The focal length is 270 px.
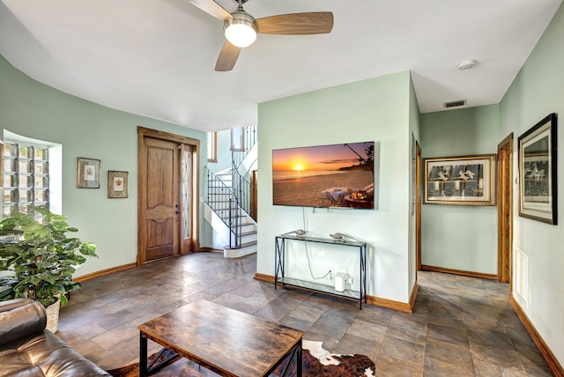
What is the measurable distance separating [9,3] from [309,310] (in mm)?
3742

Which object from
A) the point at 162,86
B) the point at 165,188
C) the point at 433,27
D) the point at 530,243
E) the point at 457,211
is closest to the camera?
the point at 433,27

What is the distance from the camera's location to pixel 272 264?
404cm

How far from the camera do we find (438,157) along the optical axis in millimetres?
4559

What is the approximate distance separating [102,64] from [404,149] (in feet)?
11.3

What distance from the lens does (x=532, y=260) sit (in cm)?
263

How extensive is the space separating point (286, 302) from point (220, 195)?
3912 millimetres

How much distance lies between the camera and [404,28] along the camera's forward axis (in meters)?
2.28

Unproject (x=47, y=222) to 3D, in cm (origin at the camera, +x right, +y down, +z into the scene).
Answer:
(-225, 32, 262)

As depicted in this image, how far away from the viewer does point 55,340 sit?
1593mm

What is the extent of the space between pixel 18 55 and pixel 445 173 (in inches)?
226

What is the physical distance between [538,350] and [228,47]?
364cm

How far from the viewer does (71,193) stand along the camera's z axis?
13.0ft

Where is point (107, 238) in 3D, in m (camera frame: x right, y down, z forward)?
(-2.82, 0.81, 4.43)

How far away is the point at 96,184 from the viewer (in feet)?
14.1

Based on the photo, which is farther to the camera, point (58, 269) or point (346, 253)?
point (346, 253)

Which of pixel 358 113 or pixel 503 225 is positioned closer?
pixel 358 113

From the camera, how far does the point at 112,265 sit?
447cm

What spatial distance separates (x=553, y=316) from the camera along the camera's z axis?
2121 mm

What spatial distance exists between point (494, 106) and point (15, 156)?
22.0 feet

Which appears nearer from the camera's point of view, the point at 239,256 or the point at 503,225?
the point at 503,225

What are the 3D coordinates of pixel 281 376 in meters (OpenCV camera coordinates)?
(0.00, 1.26, 1.83)

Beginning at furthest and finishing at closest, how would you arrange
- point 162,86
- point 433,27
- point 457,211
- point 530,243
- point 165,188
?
point 165,188 > point 457,211 > point 162,86 > point 530,243 > point 433,27
